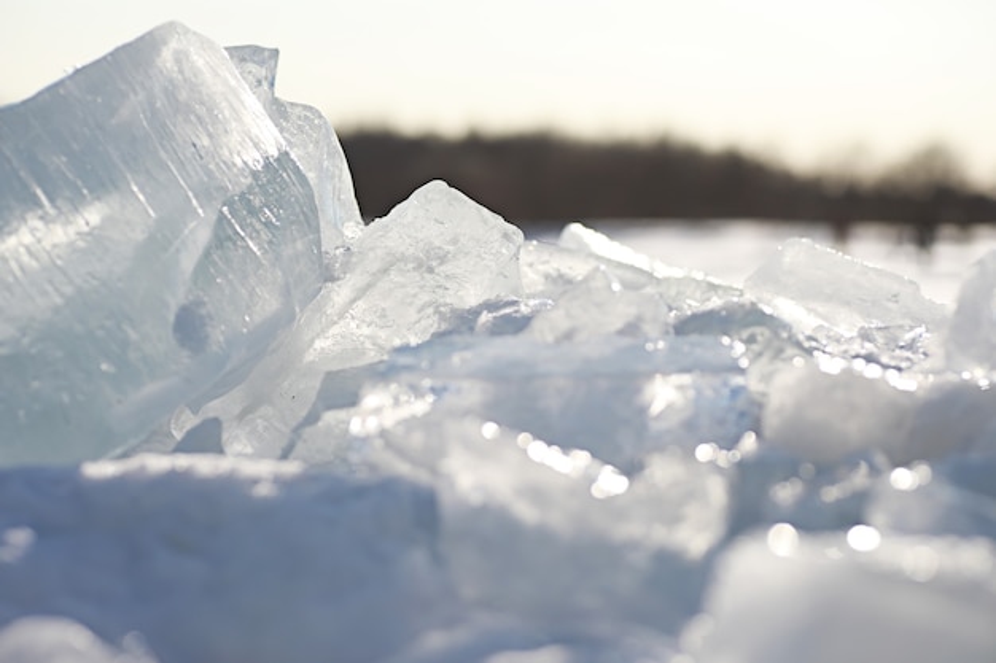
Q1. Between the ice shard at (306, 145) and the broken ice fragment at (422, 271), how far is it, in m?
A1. About 0.20 m.

